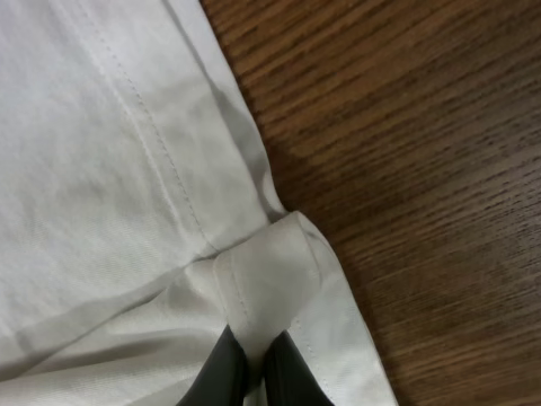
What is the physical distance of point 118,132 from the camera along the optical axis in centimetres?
10.3

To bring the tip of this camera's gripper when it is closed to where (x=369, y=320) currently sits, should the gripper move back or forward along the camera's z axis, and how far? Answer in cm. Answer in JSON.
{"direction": "forward", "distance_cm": 1.8}

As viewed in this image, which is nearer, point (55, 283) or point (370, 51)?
point (370, 51)

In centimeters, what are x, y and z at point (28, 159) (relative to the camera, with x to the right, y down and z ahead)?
(-7.3, -1.3, 10.8)

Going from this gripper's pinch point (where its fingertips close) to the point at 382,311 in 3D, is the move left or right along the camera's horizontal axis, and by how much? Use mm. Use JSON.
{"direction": "right", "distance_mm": 37}

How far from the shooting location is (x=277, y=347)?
0.07m

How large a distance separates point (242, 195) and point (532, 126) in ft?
0.25

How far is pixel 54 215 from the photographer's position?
0.11 metres

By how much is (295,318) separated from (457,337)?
0.161ft

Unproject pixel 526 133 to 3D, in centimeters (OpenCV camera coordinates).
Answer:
(6.4, -1.7, 9.2)

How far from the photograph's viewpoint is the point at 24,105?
103 mm

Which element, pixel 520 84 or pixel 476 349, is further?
pixel 476 349

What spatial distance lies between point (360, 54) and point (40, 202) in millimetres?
104

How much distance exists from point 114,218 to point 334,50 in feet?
0.26

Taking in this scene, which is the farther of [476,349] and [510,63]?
[476,349]

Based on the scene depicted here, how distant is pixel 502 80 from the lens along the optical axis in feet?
0.29

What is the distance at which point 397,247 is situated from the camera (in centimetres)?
10.5

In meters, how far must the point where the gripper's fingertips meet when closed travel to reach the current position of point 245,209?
0.03

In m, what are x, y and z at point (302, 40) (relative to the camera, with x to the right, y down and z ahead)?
(0.008, -0.041, 0.091)

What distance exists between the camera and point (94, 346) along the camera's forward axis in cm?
12.7

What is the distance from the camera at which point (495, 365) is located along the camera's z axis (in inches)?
4.46

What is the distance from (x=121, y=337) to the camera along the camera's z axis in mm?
124

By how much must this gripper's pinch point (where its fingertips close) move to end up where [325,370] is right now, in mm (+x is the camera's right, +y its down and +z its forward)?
(20, 19, 23)

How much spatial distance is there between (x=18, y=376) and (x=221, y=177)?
0.383ft

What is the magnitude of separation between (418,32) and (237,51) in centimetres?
4.4
